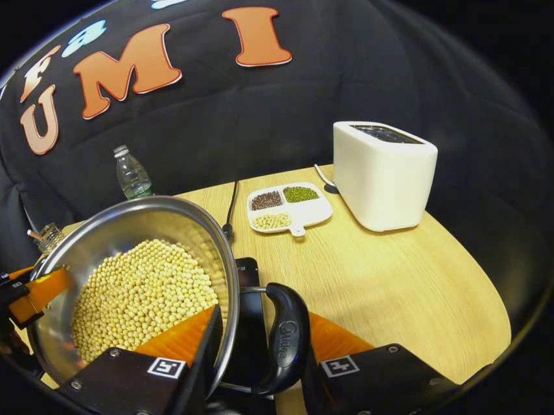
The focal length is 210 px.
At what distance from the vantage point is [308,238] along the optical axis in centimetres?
37.7

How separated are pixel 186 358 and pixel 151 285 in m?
0.149

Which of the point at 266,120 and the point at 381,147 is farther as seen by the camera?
the point at 266,120

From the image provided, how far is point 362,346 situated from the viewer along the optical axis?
0.251ft

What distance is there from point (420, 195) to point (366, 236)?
0.129m

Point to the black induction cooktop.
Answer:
[253, 319]

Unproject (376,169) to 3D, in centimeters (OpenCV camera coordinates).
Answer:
(14.8, -6.8, 28.8)

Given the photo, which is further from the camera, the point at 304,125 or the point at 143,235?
the point at 304,125

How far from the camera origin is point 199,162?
24.05 inches

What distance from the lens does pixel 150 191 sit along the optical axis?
0.360 metres

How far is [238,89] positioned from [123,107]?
1.131 feet

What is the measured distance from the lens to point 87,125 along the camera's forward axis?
43.3 centimetres

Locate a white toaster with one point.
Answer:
[383, 177]

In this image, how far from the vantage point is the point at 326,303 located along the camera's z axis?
0.834ft

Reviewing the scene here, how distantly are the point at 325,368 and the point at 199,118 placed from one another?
63.8 centimetres

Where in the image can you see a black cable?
(229, 210)

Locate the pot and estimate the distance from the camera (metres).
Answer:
[139,223], 0.229 metres

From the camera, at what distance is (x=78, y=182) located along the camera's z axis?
53.7 centimetres

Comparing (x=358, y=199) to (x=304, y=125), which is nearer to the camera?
(x=358, y=199)

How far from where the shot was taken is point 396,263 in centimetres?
29.0

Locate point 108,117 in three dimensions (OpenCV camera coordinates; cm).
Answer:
(-48.9, -34.7, 44.8)
